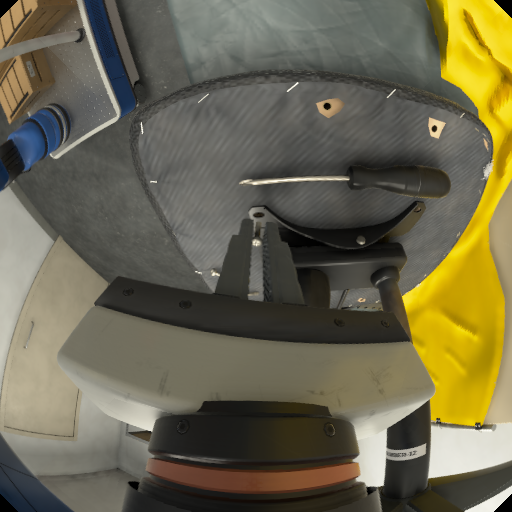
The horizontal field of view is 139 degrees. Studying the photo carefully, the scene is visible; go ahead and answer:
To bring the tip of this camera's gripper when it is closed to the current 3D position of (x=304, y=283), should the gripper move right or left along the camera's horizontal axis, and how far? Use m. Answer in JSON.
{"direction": "right", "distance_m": 0.050}

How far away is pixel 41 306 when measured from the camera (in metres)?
1.214

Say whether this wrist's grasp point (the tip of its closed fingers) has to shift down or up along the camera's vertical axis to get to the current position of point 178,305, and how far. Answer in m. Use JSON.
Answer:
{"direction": "down", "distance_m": 0.042}

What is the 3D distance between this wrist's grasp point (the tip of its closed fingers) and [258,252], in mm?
87

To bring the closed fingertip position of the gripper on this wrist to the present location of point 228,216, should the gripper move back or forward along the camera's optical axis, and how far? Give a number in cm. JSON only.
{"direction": "forward", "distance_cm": 3.3}

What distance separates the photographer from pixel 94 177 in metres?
1.028

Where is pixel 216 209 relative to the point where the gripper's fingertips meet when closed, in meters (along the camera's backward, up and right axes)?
(-0.025, 0.029, -0.047)

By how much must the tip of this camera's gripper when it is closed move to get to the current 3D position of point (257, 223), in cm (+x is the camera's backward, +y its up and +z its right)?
(-1.2, 1.0, 0.0)

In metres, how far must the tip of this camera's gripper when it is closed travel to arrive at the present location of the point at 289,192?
0.053

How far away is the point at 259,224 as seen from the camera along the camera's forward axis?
21.8 cm

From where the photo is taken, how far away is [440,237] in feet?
0.778

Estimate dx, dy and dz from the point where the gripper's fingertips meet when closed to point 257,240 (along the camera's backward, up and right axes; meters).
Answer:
(0.005, -0.009, -0.001)

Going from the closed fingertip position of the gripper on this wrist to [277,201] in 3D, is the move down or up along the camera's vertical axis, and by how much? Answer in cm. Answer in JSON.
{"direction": "up", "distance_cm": 3.4}

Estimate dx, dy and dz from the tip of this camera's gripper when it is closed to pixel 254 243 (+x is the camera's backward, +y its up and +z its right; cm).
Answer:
(0.2, -1.2, -0.4)

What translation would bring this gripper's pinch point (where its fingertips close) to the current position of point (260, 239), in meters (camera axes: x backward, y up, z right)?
(0.004, -0.008, 0.002)

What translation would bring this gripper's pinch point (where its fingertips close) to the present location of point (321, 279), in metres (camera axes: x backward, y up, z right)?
(-0.020, -0.050, 0.071)

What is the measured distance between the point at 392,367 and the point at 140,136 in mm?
240

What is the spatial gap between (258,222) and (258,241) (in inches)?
1.07

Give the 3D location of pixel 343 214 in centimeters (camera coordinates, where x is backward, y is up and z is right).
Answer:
(-22.6, 4.8, 10.1)

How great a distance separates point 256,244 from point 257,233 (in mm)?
11
